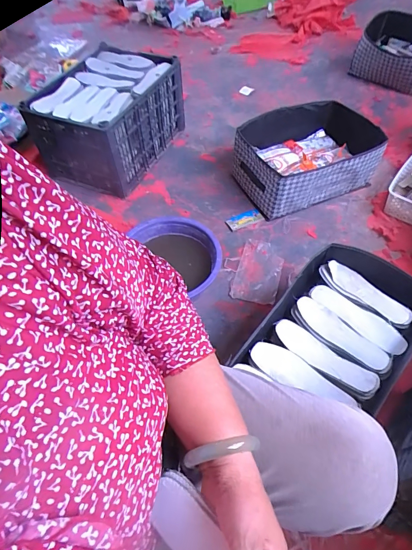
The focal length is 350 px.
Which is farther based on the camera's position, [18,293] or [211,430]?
[211,430]

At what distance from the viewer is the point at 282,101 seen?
1.755 m

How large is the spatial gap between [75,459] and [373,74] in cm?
191.5

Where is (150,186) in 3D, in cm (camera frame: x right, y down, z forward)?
(-21.4, -33.9, 133.6)

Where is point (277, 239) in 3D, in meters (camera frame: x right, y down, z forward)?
(0.225, -0.113, 1.101)

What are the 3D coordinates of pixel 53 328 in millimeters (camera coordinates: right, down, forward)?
(-103, 36, 235)

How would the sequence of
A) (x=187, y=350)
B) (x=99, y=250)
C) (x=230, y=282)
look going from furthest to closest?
1. (x=230, y=282)
2. (x=187, y=350)
3. (x=99, y=250)

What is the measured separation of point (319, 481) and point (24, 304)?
1.052 ft

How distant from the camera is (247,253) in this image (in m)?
1.084

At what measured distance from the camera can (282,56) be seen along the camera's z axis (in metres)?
2.087

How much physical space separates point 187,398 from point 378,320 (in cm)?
61.8

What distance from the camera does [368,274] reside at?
869 mm

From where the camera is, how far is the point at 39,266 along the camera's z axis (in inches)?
8.93

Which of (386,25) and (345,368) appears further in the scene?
(386,25)

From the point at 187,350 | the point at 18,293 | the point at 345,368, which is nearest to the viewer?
the point at 18,293

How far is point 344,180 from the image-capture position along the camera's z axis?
1.136 m

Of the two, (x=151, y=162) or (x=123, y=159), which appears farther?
(x=151, y=162)

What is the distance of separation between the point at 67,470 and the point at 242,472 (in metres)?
0.155

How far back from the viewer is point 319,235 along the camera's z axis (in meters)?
1.141

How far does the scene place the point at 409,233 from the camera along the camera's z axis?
44.19 inches

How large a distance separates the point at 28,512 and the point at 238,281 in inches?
33.33

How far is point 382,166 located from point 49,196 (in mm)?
1325

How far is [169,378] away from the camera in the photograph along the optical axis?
0.356 metres
